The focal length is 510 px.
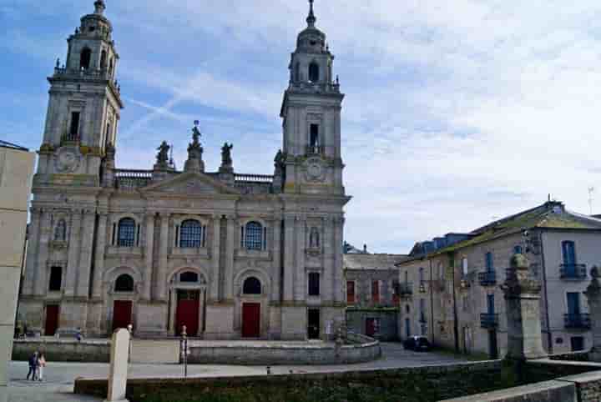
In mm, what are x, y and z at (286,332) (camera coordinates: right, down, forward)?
(-1023, 9769, 38031)

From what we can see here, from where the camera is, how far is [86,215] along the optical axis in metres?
38.3

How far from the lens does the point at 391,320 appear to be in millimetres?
51875

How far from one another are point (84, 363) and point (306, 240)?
18568mm

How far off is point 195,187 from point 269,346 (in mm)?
16828

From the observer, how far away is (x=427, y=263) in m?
43.7

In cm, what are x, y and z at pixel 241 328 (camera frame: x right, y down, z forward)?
(-443, 958, 3850)

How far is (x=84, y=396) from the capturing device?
637 inches

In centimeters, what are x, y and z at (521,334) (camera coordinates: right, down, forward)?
(651, 393, 1509)

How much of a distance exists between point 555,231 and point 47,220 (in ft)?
113

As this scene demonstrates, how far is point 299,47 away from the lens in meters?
43.4

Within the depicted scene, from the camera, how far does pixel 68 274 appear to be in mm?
37344

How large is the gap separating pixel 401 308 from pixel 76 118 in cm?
3392

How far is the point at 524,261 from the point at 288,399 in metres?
8.36

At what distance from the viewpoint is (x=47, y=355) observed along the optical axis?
26.9 m

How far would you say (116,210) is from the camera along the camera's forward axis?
1544 inches

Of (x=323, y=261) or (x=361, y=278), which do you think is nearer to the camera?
(x=323, y=261)

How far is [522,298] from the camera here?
1535cm

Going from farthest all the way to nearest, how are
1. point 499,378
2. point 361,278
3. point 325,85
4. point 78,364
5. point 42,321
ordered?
1. point 361,278
2. point 325,85
3. point 42,321
4. point 78,364
5. point 499,378

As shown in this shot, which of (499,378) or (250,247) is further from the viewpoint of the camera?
(250,247)

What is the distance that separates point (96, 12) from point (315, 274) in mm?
28203

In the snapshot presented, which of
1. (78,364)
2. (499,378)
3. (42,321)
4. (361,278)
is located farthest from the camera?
(361,278)
